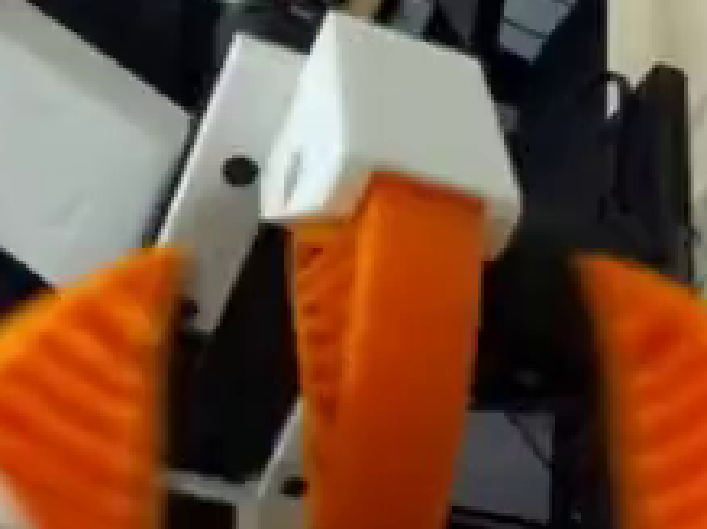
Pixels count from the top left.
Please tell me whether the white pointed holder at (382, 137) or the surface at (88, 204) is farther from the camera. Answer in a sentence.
The surface at (88, 204) is further.
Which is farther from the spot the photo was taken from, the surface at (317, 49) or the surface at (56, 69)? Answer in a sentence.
The surface at (56, 69) is more distant.
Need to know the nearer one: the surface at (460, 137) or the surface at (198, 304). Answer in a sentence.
The surface at (460, 137) sits closer.
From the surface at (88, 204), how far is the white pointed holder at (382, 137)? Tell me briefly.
Looks like 13.7 centimetres.
